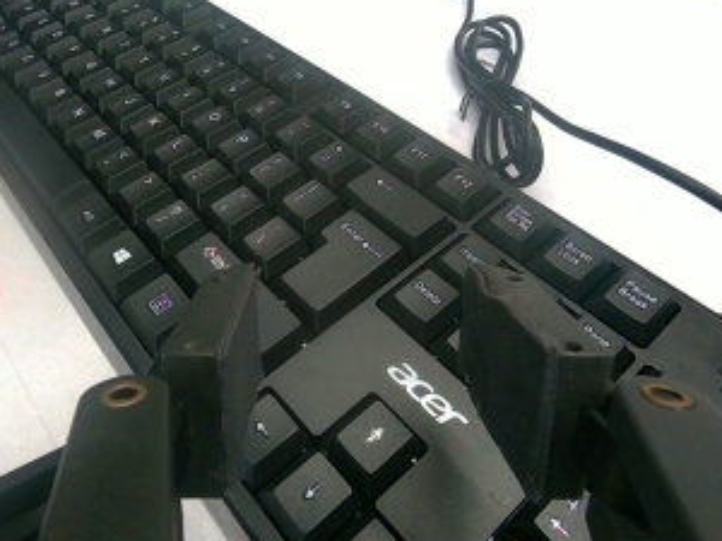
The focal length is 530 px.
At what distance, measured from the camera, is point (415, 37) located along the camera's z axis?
27.4 centimetres

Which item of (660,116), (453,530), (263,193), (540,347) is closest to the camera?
(540,347)

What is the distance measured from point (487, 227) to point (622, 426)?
0.336 ft

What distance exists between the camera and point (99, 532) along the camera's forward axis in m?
0.05

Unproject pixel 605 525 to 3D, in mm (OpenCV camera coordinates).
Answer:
(32, 33, 71)

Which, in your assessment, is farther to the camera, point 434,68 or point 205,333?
point 434,68

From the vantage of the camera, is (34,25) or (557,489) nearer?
(557,489)

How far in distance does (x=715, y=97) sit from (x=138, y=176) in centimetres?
24.9

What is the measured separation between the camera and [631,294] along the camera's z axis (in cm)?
14.7

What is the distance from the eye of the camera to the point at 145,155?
0.19m

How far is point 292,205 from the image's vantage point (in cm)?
16.5

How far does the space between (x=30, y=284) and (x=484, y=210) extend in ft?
0.51

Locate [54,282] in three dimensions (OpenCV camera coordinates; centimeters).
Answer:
(-10.6, 0.4, 17.2)

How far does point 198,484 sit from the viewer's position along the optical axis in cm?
7.2

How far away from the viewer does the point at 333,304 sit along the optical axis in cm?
14.5

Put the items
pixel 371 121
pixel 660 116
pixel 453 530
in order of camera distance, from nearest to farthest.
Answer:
pixel 453 530 → pixel 371 121 → pixel 660 116

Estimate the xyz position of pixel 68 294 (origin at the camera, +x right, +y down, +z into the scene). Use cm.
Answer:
(-9.9, 0.8, 16.9)

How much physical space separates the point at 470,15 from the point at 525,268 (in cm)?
18.2

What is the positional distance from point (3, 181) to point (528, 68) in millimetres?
241

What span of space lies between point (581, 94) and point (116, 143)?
0.20 m

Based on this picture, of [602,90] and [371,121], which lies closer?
[371,121]

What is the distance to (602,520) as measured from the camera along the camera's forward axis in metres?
0.07

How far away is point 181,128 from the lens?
19.7 centimetres
